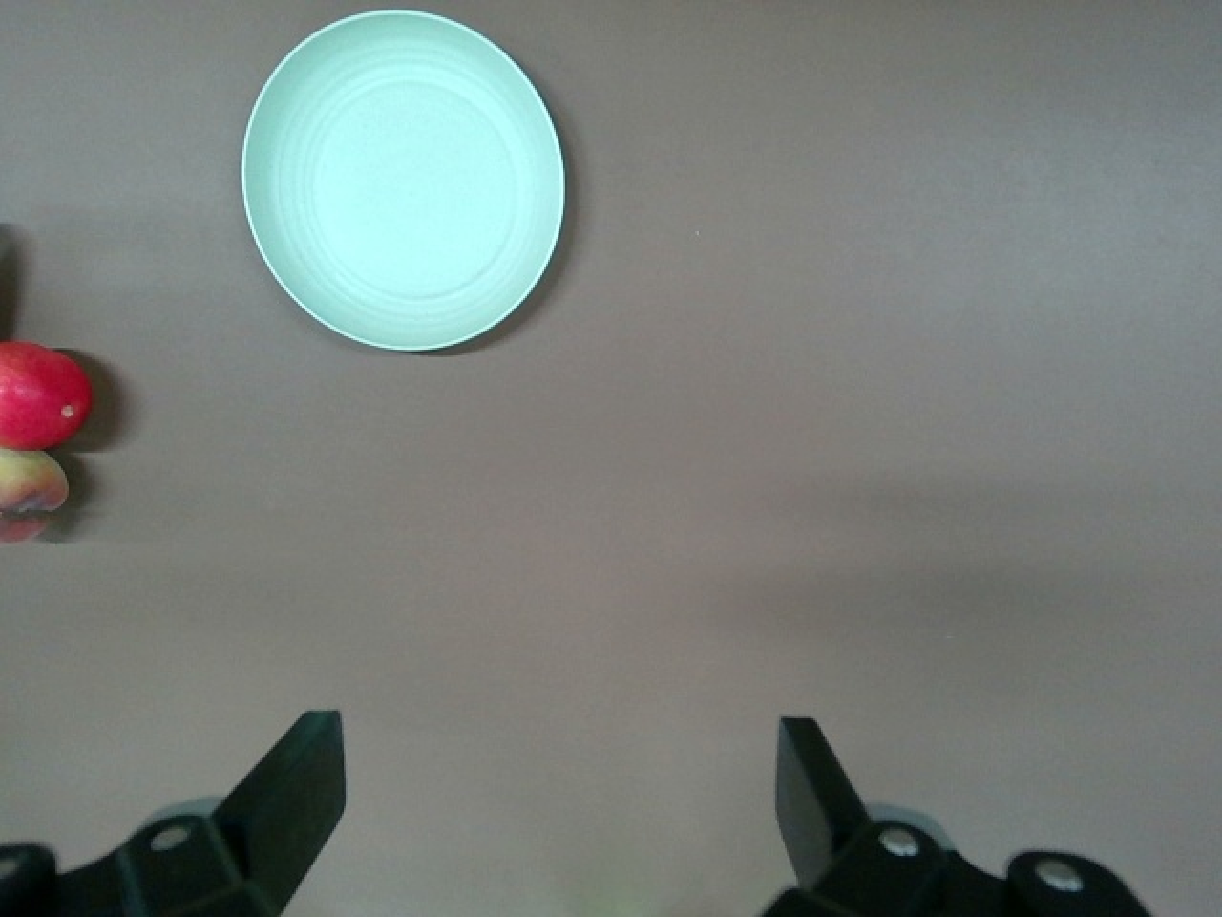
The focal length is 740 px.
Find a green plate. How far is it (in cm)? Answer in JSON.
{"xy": [403, 180], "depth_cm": 53.4}
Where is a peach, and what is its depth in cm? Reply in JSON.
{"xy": [29, 488], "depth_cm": 54.7}
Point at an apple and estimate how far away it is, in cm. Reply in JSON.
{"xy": [41, 394], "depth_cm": 51.9}
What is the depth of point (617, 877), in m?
0.640
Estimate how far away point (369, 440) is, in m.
0.574
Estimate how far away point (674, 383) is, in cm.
55.9
